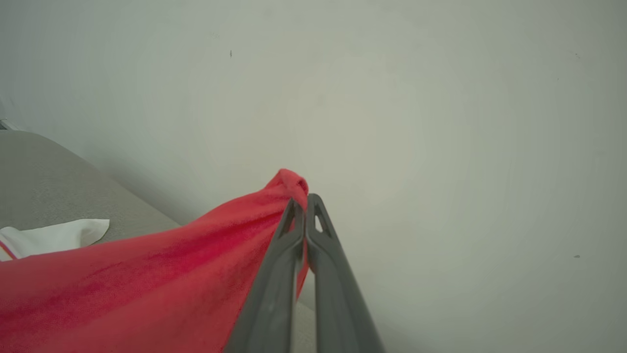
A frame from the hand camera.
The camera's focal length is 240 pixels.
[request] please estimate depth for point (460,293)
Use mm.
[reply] 388 millimetres
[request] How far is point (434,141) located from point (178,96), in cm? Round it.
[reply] 46 centimetres
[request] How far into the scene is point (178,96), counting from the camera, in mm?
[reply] 461 millimetres
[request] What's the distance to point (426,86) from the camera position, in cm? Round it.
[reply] 30 centimetres
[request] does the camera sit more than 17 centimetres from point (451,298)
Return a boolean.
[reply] true
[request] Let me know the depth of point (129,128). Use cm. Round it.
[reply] 56 centimetres
